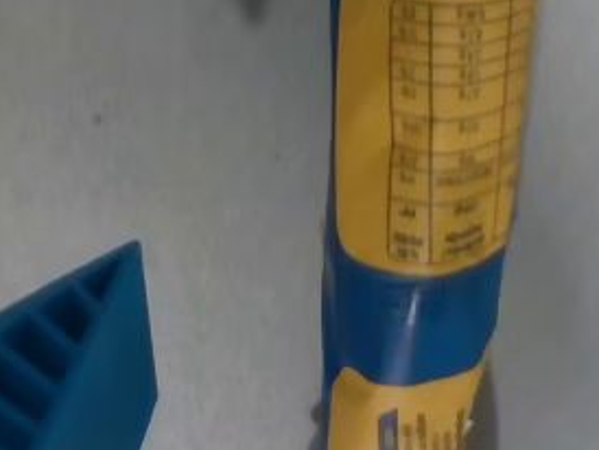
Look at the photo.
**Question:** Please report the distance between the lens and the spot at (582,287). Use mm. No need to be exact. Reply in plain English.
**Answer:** The spot at (582,287) appears at a camera distance of 261 mm.

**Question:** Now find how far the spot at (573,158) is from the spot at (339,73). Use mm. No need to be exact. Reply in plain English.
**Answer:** Between the spot at (339,73) and the spot at (573,158), the distance is 56 mm.

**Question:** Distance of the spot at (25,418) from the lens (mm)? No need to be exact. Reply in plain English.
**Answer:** The camera sees the spot at (25,418) at a depth of 122 mm.

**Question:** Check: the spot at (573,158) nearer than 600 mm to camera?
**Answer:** yes

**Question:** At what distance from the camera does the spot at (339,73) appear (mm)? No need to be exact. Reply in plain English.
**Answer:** The scene depth at the spot at (339,73) is 219 mm.

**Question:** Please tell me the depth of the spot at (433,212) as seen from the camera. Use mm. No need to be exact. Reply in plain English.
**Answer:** The z-distance from the camera to the spot at (433,212) is 216 mm.

